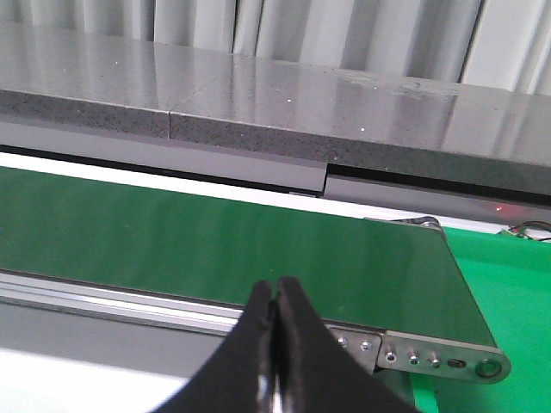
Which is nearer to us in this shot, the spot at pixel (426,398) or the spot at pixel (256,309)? The spot at pixel (256,309).
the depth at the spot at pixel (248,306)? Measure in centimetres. Around 9.6 cm.
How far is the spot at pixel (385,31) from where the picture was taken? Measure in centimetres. Around 109.6 cm.
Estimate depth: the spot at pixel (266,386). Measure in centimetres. Around 6.8 cm.
